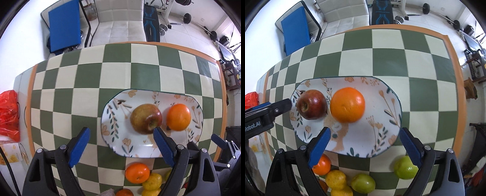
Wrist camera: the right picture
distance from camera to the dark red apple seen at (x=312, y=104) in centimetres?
approx. 14.8 cm

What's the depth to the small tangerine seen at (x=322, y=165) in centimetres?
approx. 16.2 cm

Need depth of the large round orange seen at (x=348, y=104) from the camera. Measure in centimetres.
approx. 14.1 cm

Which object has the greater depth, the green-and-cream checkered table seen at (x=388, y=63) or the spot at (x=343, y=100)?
the green-and-cream checkered table seen at (x=388, y=63)

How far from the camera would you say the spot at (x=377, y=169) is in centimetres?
approx. 17.9 cm

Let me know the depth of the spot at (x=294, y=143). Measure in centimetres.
approx. 22.1 cm

